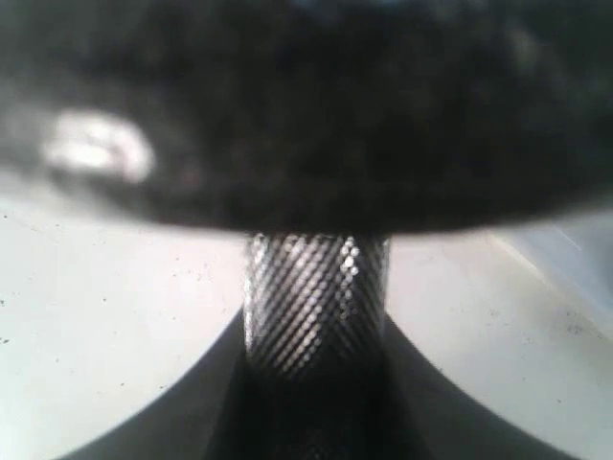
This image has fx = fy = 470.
which farther the spot at <132, 270> or the spot at <315, 317>: spot at <132, 270>
distance to the spot at <569, 295> minus distance to the spot at <204, 421> (centimeters): 10.5
real distance the spot at <315, 317> to the dumbbell bar seen at <315, 302> (centimeters): 0.3
the dumbbell bar seen at <315, 302> distance from lens (centimeters): 7.9
camera depth of the spot at <569, 294> (centimeters): 17.2
the spot at <459, 341> depth (from camera) (centimeters): 17.8
the spot at <428, 379> distance from lens (centimeters): 7.9
